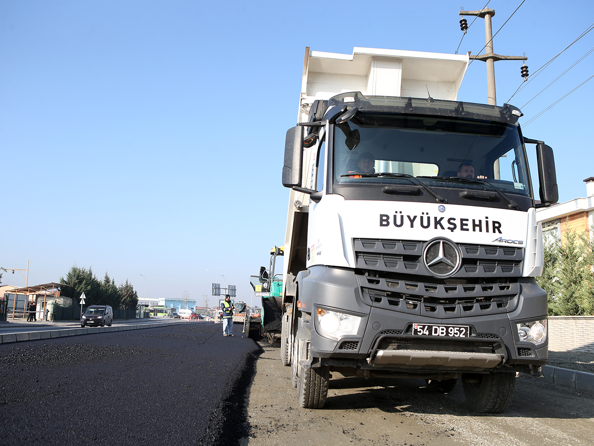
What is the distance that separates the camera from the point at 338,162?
4.86m

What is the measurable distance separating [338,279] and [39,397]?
349cm

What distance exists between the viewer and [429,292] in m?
4.22

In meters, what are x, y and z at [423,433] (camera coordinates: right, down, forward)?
(1.20, 1.98, 4.32)

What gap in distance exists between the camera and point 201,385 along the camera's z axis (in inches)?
237

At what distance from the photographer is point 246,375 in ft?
25.1

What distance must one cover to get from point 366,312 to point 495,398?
81.8 inches

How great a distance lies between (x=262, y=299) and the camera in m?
13.3

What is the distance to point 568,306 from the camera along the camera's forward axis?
15074 millimetres

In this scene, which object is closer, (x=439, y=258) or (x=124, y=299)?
(x=439, y=258)

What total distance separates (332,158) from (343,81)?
351 centimetres

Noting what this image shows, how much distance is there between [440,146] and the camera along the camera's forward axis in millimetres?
5019

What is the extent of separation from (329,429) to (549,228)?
24.6 metres

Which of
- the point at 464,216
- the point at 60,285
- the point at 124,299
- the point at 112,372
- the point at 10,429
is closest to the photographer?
the point at 10,429

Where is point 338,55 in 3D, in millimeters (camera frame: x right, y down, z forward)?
(702, -2787, 7670)

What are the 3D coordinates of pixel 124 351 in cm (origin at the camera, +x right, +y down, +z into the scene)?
(-384, 287, 1030)

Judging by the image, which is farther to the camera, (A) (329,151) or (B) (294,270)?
(B) (294,270)

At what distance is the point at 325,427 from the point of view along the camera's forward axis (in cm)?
440

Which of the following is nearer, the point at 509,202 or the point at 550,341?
the point at 509,202

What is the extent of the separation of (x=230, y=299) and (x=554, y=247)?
40.0 feet

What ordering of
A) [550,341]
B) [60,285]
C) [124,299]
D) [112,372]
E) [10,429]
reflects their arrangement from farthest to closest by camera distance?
[124,299], [60,285], [550,341], [112,372], [10,429]

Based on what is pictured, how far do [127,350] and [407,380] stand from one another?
6.41 metres

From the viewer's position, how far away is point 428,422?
15.6 ft
